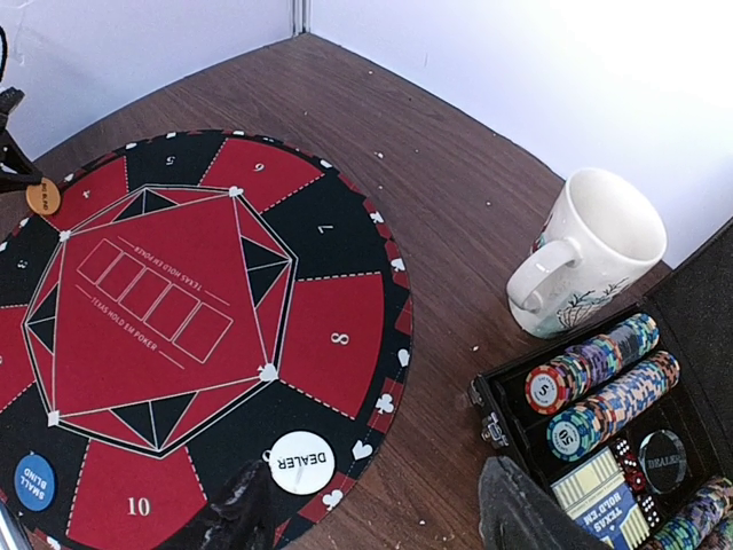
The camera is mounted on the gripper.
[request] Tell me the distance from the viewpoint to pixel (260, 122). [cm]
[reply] 46.6
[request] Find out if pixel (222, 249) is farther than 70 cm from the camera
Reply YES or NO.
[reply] NO
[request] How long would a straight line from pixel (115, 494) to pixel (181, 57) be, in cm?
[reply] 62.4
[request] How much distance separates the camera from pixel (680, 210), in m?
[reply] 0.368
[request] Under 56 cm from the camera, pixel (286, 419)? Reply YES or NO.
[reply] YES
